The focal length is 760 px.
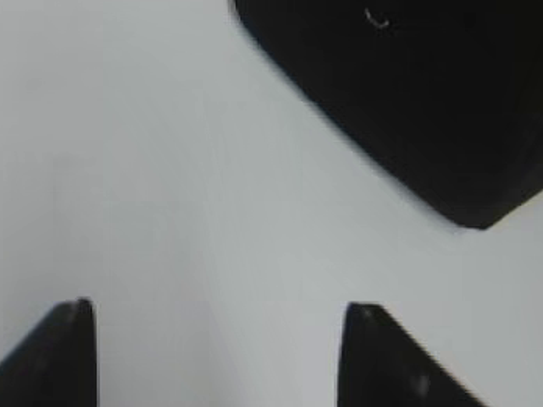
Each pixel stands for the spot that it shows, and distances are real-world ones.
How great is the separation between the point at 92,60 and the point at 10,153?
0.197 ft

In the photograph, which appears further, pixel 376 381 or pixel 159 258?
pixel 159 258

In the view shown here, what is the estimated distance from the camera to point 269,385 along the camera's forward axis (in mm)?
317

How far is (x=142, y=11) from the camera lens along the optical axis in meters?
0.37

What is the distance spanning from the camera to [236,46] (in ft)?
1.20

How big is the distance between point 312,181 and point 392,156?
0.04 metres

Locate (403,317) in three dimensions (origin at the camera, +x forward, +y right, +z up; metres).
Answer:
(0.323, 0.053, -0.046)

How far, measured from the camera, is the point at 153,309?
32.7 centimetres

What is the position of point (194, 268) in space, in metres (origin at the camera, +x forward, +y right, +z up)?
(0.332, -0.034, -0.028)

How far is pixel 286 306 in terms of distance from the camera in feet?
1.07

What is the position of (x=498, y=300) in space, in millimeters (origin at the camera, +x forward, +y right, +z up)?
(324, 91, -39)

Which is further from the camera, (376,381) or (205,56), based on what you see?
(205,56)

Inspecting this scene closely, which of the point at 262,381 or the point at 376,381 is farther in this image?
the point at 262,381

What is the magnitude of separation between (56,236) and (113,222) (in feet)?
0.09

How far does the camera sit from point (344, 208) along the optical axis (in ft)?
1.11

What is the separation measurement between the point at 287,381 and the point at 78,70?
17.4cm

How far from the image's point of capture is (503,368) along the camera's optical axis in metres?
0.32

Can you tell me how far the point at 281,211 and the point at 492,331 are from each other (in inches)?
3.83

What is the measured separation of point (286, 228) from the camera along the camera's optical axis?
1.103 ft

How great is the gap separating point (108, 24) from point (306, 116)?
0.11 m

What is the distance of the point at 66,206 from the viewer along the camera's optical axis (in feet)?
1.12
